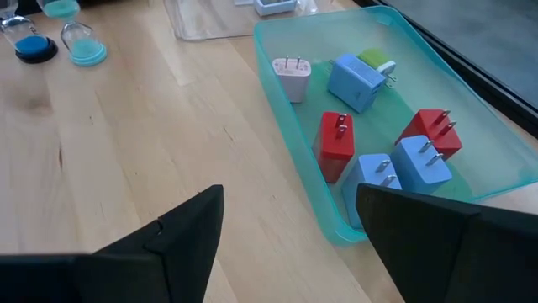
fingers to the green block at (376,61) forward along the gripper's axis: 25.6 cm
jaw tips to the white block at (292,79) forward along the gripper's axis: 21.6 cm
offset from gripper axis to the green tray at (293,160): Right by 1.6 cm; down by 5.6 cm
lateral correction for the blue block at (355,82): Right
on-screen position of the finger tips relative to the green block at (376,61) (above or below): Below
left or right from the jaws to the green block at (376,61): Right
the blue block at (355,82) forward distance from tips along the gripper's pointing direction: 21.7 cm
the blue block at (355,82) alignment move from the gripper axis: Right by 8.6 cm; up by 2.1 cm
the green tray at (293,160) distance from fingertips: 18.5 cm
